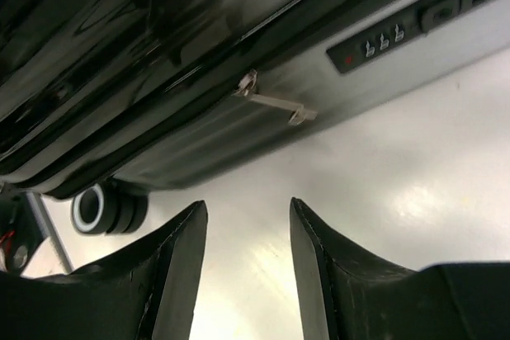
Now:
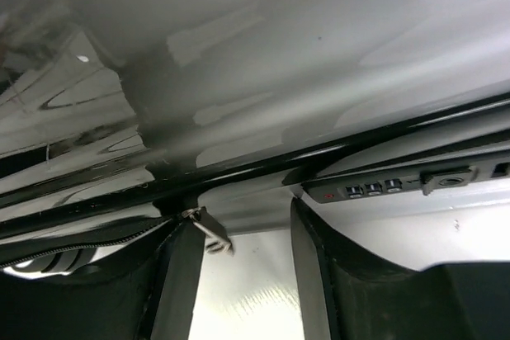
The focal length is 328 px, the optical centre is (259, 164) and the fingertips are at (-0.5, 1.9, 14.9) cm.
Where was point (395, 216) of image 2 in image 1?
[412, 88]
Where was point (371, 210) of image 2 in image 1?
[391, 79]
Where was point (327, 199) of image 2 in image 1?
[347, 65]
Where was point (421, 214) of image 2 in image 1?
[432, 84]
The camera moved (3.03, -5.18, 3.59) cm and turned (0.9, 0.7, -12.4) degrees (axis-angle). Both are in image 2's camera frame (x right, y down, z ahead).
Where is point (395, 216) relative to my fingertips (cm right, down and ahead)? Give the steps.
Same point in image 1: (412, 88)
Lens distortion: small
With the camera's turn undone = (412, 88) rotated by (-0.9, -0.7, 12.4) degrees = (419, 128)
Parallax in y = 128 - 216 = -88 px
Pixels from centre = 128 - 164 = -36 px
Depth = (focal length * move down - pixels from centre * move ahead) / parallax = (328 * (-5.18) - (-36) * 3.59) / (-88) = (-1699.04 - (-129.24)) / (-88) = -1569.8 / (-88) = 17.8 cm
Right of the camera = (x - centre x) * depth / focal length = (395 - 259) * 17.8 / 328 = 7.4 cm
Down from the camera = (y - centre y) * depth / focal length = (216 - 164) * 17.8 / 328 = 2.8 cm
From the fingertips = (right, down, depth) - fingertips = (7.4, 2.8, 17.8) - (-0.5, 1.9, 14.9) = (7.9, 0.9, 2.9) cm
If I closed now, would that point be between the fingertips? no
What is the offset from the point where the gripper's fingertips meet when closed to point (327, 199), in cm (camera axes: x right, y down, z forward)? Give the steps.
Same point in image 1: (347, 65)
Lens distortion: small
With the camera's turn undone = (347, 65) rotated by (-0.9, -0.7, 12.4) degrees = (361, 91)
Parallax in y = 91 - 199 = -108 px
Pixels from centre = 91 - 164 = -73 px
Depth = (focal length * move down - pixels from centre * move ahead) / parallax = (328 * (-5.18) - (-73) * 3.59) / (-108) = (-1699.04 - (-262.07)) / (-108) = -1436.97 / (-108) = 13.3 cm
Right of the camera = (x - centre x) * depth / focal length = (327 - 259) * 13.3 / 328 = 2.8 cm
Down from the camera = (y - centre y) * depth / focal length = (199 - 164) * 13.3 / 328 = 1.4 cm
From the fingertips = (right, down, depth) - fingertips = (2.8, 1.4, 13.3) - (-0.5, 1.9, 14.9) = (3.3, -0.5, -1.6) cm
If I closed now, would that point be between the fingertips? maybe
